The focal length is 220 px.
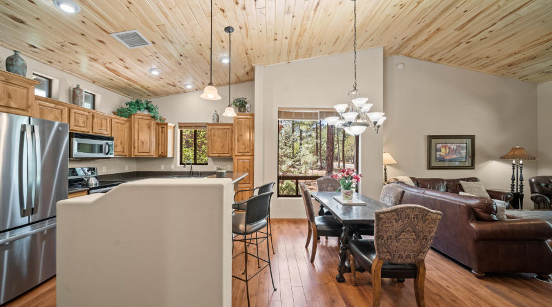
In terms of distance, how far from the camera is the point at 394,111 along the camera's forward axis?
5008mm

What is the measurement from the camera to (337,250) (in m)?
3.08

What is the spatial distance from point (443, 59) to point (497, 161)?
2.68 metres

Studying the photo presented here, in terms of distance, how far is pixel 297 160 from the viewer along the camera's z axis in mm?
4754

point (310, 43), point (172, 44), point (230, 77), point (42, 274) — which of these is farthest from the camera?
point (230, 77)

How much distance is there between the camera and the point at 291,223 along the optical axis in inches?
170

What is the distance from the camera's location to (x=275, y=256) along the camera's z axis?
2834mm

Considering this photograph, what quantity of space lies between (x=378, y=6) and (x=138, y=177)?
5.29m

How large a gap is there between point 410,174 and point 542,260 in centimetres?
277

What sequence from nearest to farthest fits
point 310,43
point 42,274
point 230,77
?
point 42,274 < point 310,43 < point 230,77

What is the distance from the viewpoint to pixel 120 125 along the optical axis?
13.4 feet

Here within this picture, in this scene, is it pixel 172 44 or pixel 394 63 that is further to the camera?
pixel 394 63

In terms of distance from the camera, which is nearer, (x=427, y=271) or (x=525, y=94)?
(x=427, y=271)

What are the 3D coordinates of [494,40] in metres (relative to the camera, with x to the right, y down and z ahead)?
(3.91, -2.02, 3.91)

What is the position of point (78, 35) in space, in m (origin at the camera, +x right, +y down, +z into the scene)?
(-2.27, -1.36, 2.51)

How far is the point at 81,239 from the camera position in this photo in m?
1.03

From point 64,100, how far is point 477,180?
785cm

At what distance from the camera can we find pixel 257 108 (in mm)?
4426

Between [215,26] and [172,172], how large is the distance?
3421 millimetres

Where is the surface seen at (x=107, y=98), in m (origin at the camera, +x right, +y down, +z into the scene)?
(-3.26, -1.06, 4.20)

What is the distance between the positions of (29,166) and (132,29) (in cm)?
177

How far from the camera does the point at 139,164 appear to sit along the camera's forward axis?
493 centimetres

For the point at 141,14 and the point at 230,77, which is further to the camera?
the point at 230,77
